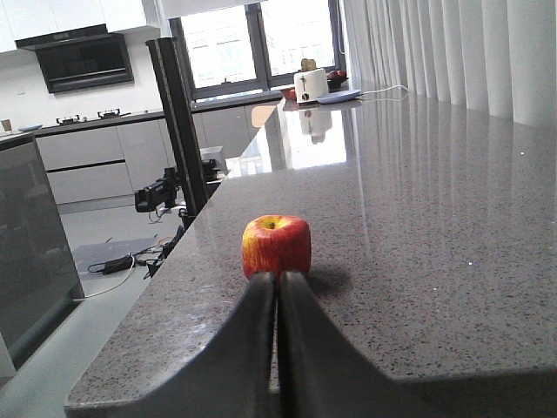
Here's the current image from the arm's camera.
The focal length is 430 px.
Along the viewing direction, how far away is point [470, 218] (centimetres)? 50.6
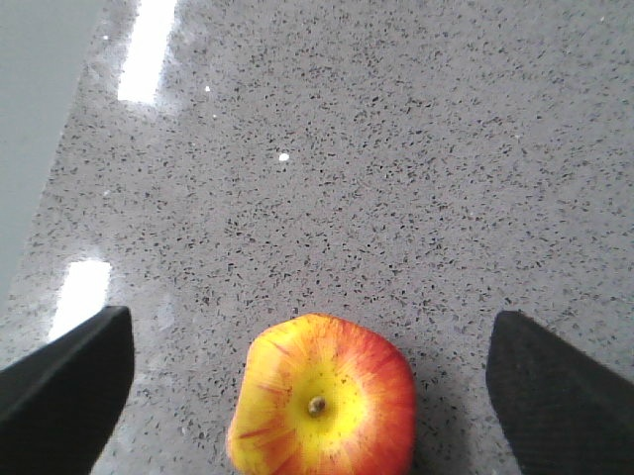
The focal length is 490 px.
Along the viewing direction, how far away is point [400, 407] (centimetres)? 16.3
